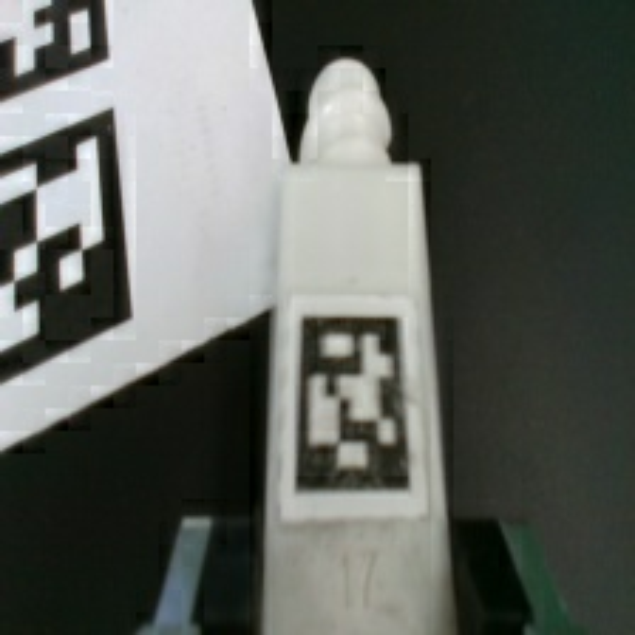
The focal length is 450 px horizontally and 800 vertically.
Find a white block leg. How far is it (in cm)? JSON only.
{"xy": [355, 284], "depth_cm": 7.9}
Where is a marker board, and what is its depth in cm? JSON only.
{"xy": [114, 228], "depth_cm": 12.9}
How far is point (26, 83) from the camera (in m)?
0.15
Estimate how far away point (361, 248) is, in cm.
8.1
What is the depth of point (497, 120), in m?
0.14
